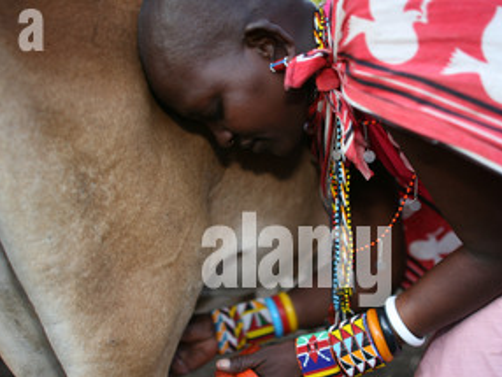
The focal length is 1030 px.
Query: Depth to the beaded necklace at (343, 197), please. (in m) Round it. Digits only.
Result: 1.15
